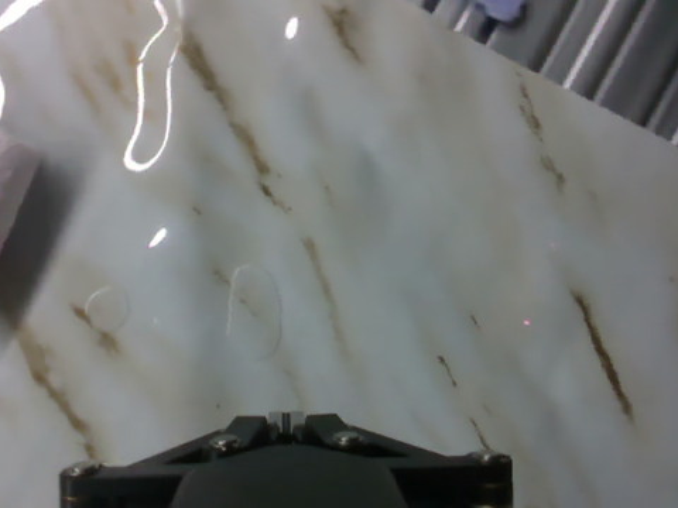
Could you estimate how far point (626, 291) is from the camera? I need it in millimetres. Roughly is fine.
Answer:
I'd estimate 427mm.
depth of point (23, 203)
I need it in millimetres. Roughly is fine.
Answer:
I'd say 402mm.
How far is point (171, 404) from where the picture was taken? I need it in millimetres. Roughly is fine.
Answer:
The camera is 409mm from point (171, 404).
